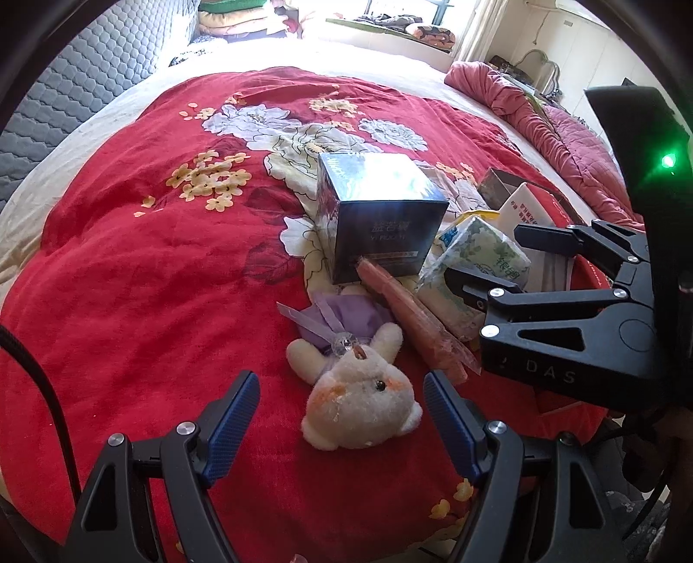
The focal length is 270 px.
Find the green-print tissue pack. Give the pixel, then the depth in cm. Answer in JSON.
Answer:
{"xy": [481, 260], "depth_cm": 15.9}

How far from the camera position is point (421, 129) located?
0.376 meters

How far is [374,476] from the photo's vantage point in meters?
0.123

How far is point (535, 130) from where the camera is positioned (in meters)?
0.594

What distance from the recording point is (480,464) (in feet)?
0.200

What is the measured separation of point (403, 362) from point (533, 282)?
0.410 ft

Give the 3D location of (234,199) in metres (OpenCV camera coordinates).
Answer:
(-0.095, -0.090, 0.206)

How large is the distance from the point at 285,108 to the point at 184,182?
0.787 feet

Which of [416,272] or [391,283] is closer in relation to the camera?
[391,283]

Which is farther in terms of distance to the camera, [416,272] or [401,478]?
[416,272]

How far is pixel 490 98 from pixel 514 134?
0.261 m

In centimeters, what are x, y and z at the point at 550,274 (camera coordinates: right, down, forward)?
(15.5, -2.1, 15.5)

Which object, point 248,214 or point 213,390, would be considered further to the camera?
point 248,214

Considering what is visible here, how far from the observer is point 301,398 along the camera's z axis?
0.461 feet

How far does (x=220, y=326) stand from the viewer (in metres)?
0.152

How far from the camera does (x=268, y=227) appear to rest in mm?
200

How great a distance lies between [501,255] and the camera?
153 millimetres

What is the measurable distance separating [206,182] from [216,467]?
0.239m
